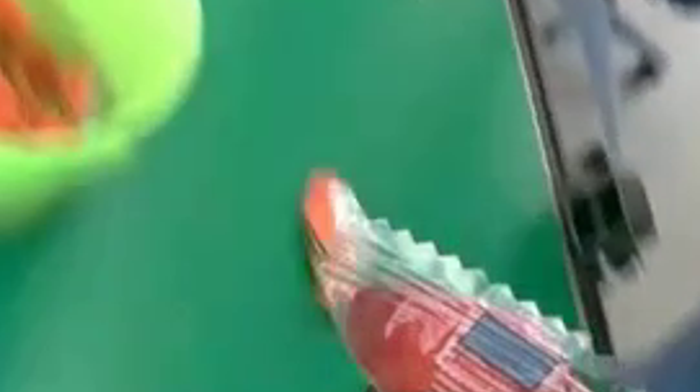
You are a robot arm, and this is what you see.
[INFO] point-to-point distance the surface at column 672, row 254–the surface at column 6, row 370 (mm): 1823
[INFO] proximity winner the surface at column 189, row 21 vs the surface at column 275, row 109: surface at column 189, row 21
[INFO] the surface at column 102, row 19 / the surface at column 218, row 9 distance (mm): 118
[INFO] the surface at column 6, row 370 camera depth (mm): 350
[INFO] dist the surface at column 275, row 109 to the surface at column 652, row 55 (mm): 1830
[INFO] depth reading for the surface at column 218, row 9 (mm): 490
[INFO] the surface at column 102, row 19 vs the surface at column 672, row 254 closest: surface at column 102, row 19
